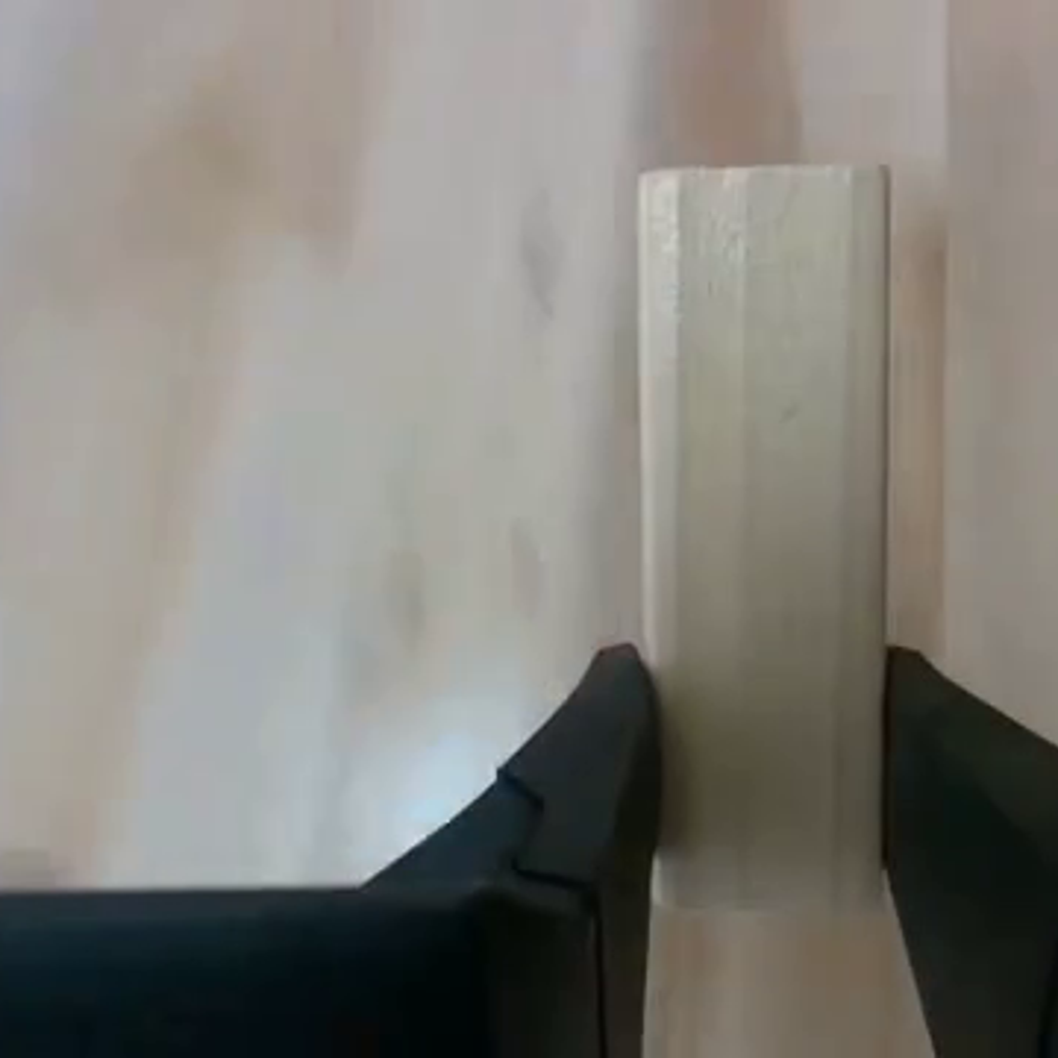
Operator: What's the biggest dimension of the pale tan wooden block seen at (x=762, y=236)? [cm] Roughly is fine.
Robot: About 7 cm.
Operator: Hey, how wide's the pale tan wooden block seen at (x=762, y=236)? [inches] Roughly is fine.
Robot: About 1 in.
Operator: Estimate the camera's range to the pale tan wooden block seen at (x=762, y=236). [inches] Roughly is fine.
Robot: About 4 in.
